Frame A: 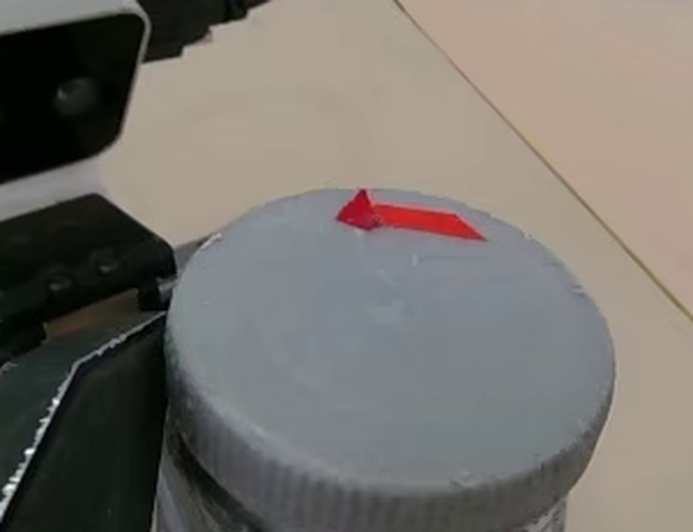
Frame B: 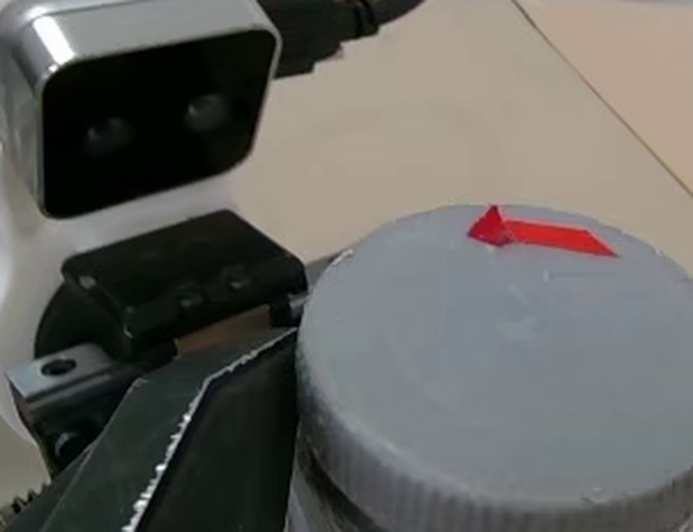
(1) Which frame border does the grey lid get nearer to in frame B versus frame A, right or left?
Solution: right
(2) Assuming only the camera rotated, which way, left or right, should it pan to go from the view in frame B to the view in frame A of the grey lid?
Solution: right
